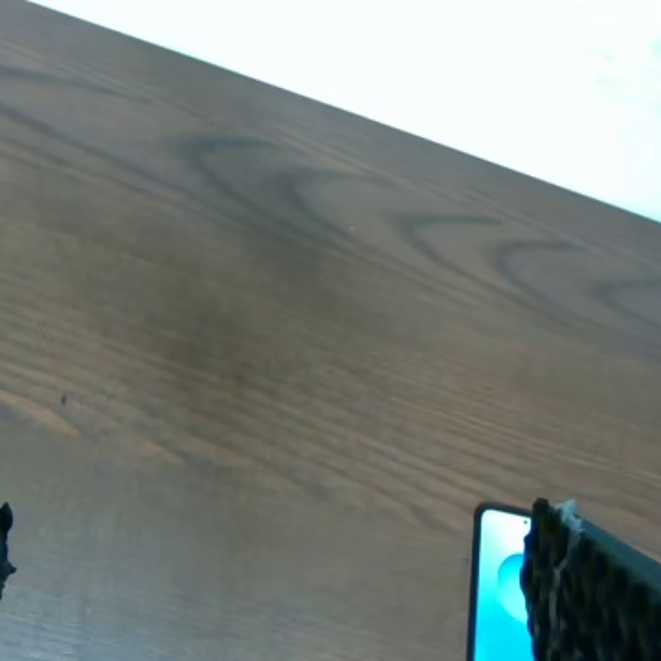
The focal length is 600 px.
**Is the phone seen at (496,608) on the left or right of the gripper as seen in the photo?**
right

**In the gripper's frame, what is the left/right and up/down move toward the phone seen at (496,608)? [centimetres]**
right by 15.9 centimetres; down by 28.7 centimetres

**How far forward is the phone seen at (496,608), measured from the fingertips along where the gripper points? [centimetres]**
roughly 21.9 centimetres

